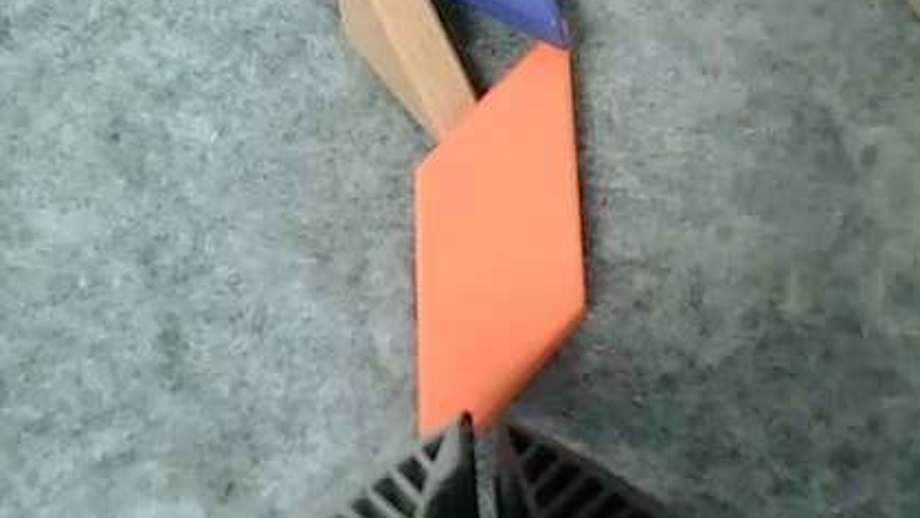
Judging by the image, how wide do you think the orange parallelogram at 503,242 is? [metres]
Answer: 0.024 metres
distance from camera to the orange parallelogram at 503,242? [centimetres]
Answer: 14.0 centimetres
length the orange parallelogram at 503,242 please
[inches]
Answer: 1.9 inches
